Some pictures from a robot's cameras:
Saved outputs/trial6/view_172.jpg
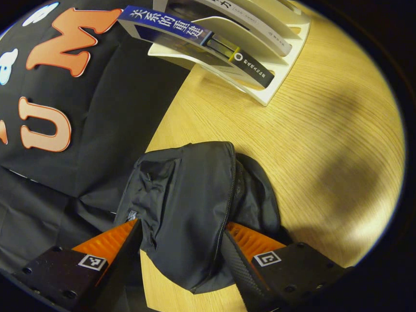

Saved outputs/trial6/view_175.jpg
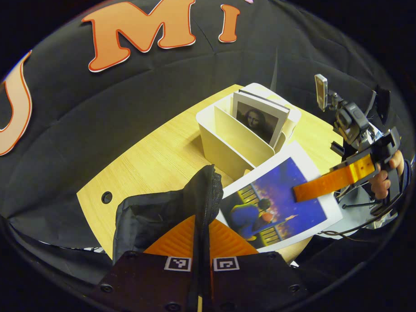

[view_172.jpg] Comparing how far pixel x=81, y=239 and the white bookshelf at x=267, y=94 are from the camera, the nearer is the white bookshelf at x=267, y=94.
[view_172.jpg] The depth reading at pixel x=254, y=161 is 202 millimetres.
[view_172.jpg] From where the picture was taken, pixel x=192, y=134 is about 374 millimetres away.
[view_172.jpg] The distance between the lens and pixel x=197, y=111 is 387 millimetres.
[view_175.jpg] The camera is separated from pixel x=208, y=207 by 129 millimetres.
